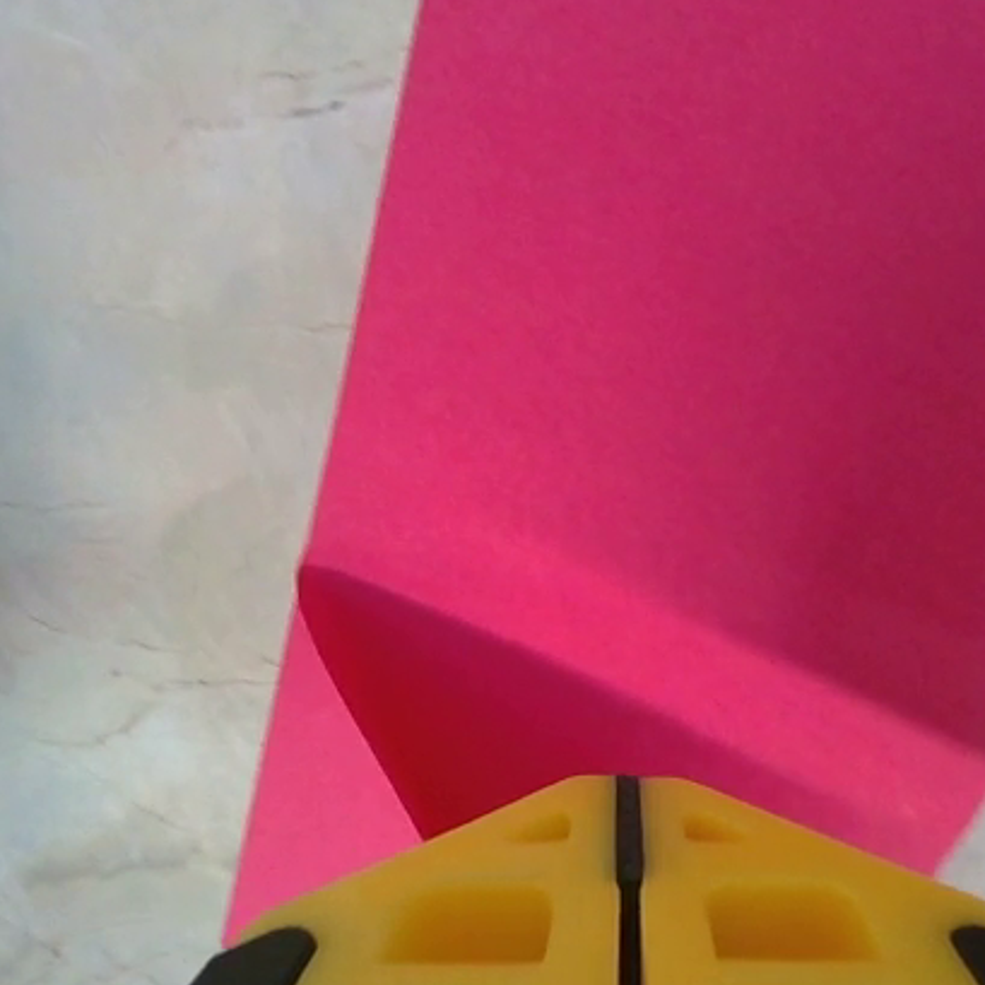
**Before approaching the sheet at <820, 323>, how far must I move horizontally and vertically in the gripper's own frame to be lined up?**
0.8 inches right, then 1.7 inches up

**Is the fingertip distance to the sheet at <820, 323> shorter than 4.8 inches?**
yep

